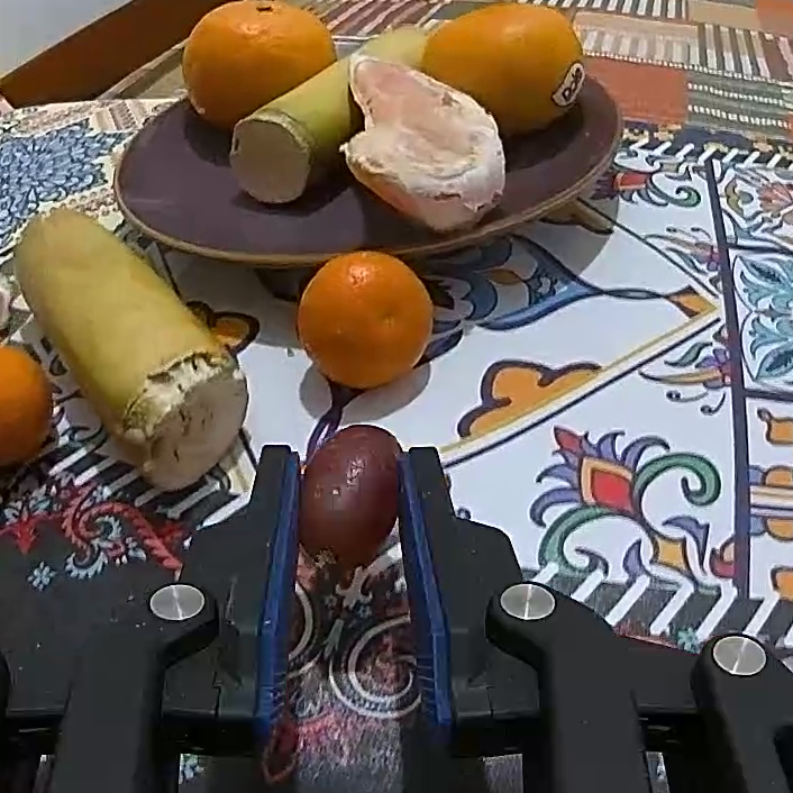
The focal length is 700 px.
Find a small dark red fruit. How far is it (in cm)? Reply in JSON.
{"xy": [345, 502], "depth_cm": 11.5}
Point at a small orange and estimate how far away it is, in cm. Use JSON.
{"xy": [363, 310], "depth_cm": 16.6}
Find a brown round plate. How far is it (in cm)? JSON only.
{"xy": [176, 183], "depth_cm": 26.5}
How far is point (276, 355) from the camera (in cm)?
19.8
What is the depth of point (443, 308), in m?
0.20
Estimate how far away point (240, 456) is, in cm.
17.0
